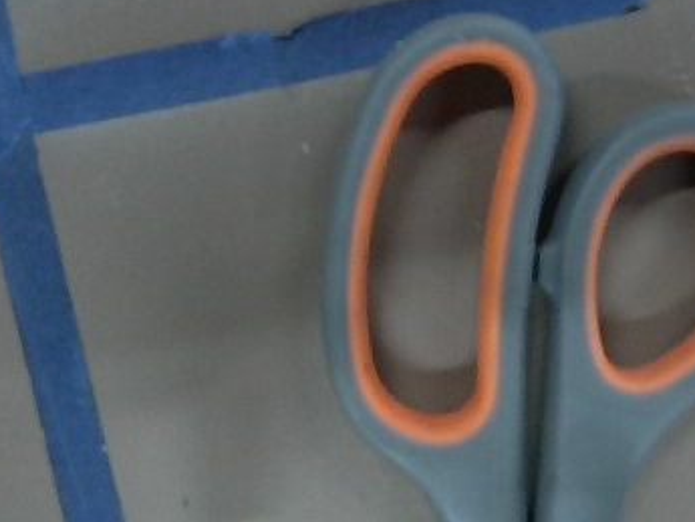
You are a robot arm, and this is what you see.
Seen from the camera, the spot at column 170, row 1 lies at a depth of 158 mm.
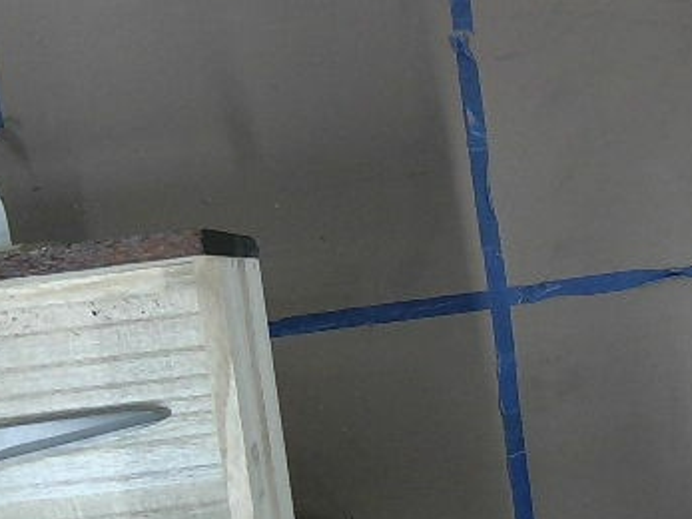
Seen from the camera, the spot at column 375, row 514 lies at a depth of 492 mm.
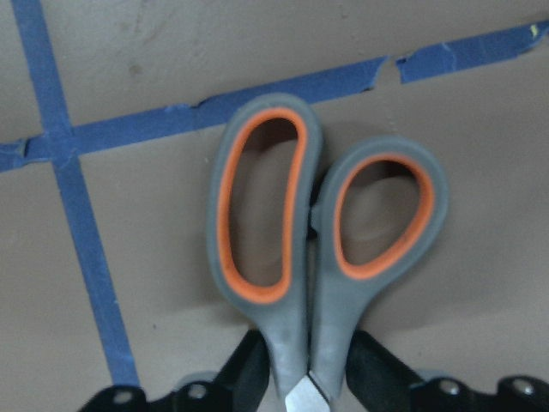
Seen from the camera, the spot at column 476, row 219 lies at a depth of 139 mm.
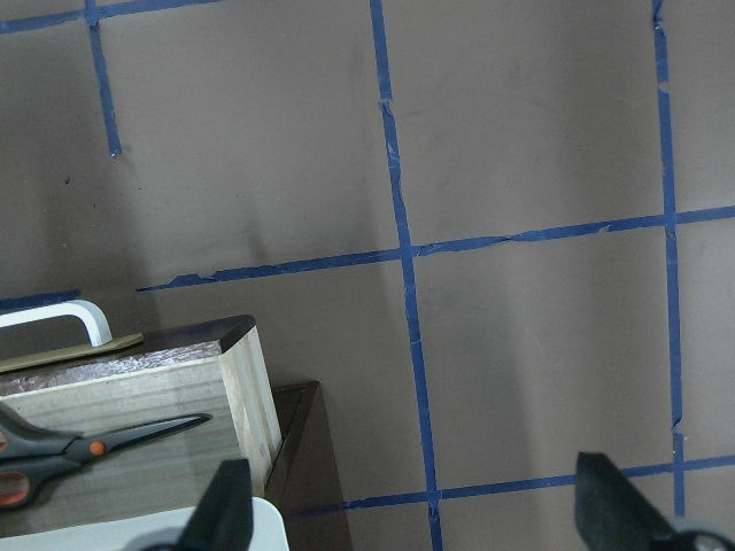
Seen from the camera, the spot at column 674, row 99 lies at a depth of 461 mm.
